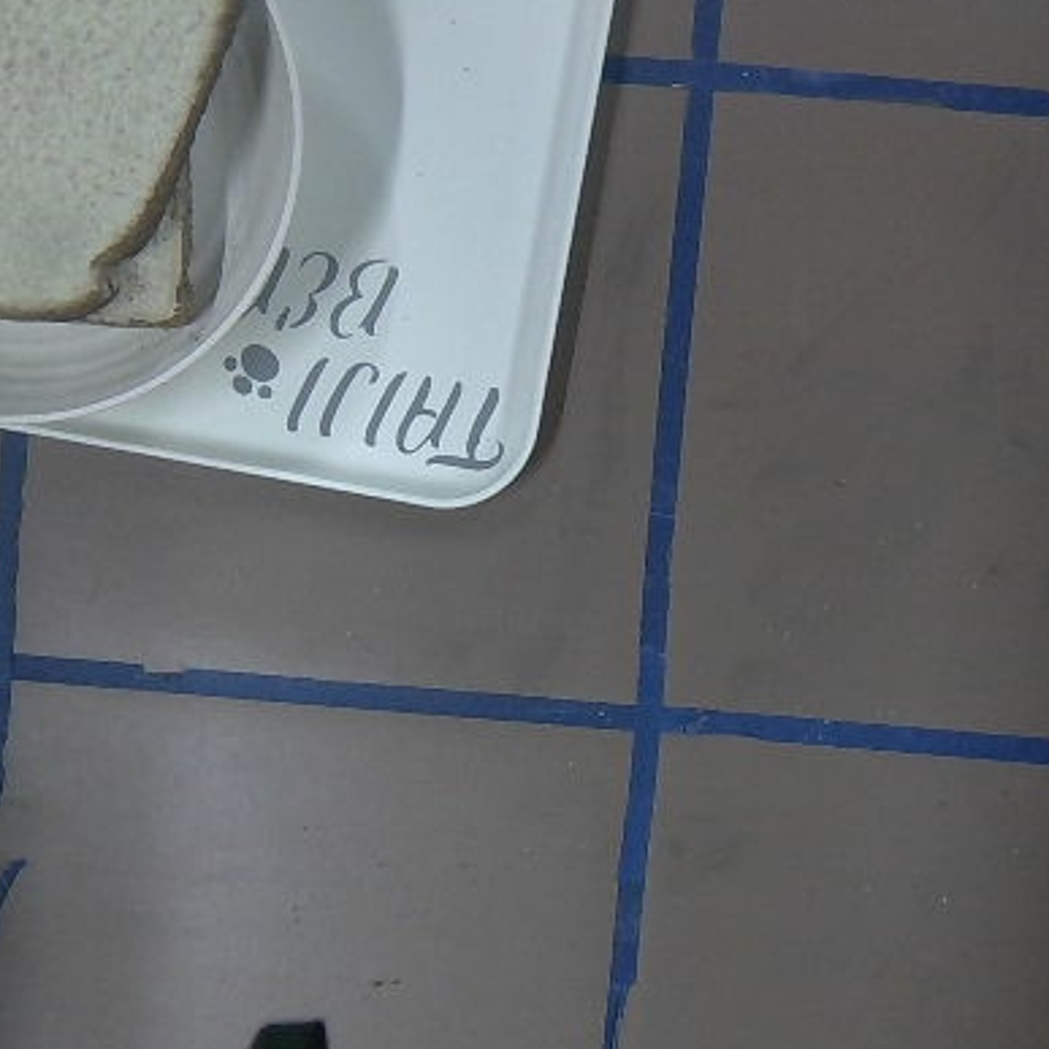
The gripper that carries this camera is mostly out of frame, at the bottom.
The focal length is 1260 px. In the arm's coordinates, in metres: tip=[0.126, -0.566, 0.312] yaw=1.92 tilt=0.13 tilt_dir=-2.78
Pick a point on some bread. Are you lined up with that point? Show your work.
Bread: pixel (14, 85)
Where the gripper would land: (650, 753)
Offset right in the image ≈ -0.205 m
Offset up in the image ≈ 0.231 m
Image right, in the arm's axes = (cos(yaw), sin(yaw)) = (cos(1.92), sin(1.92)) = (-0.342, 0.940)
Image up, in the arm's axes = (-sin(yaw), cos(yaw)) = (-0.940, -0.342)
Move = offset right · image right + offset up · image up = -0.205 · (-0.342, 0.940) + 0.231 · (-0.940, -0.342) = (-0.147, -0.272) m
New position = tip + move = (0.126, -0.566) + (-0.147, -0.272) = (-0.021, -0.838) m
Length of the move = √((-0.147)² + (-0.272)²) = 0.309 m
Lined up (within 0.02 m)? 0.309 ≥ 0.02, so no
